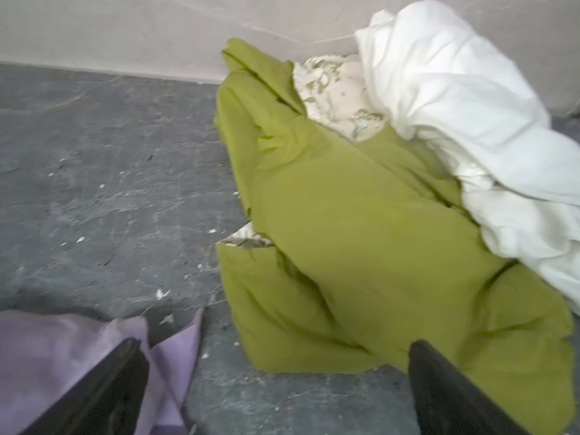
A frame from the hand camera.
fingertips → the cloth located at (555, 213) (cm): 26.2
